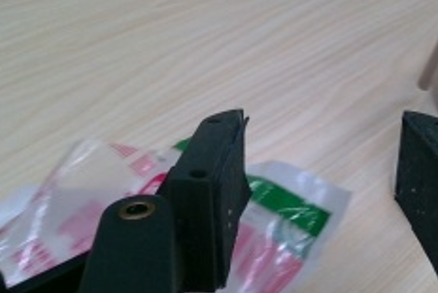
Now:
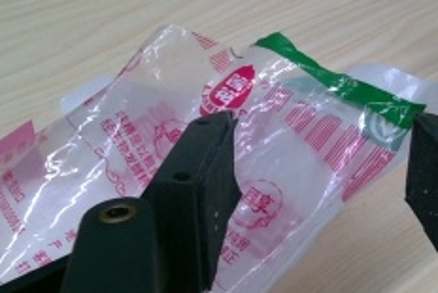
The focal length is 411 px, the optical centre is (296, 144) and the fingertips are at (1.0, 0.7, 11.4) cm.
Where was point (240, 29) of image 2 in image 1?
[177, 106]
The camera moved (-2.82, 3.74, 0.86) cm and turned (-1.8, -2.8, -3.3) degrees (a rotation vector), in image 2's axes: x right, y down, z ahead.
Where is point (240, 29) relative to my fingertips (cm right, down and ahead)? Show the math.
Match in image 1: (177, 106)
Lens distortion: small
With the camera's turn undone = (177, 106) rotated by (1.8, 2.8, 3.3) degrees = (201, 87)
Disparity in y = 87 - 29 = 58 px
Pixels from centre = 87 - 144 = -57 px
Depth = (focal length * move down - pixels from centre * move ahead) / disparity = (411 * 3.74 - (-57) * 0.86) / 58 = (1537.14 - (-49.02)) / 58 = 1586.16 / 58 = 27.3 cm
Right of the camera = (x - centre x) * depth / focal length = (240 - 296) * 27.3 / 411 = -3.7 cm
Down from the camera = (y - centre y) * depth / focal length = (29 - 144) * 27.3 / 411 = -7.6 cm
Offset = (right, down, depth) - fingertips = (-3.7, -7.6, 27.3) - (1.0, 0.7, 11.4) = (-4.7, -8.3, 15.9) cm
If I closed now, would that point be between the fingertips? no
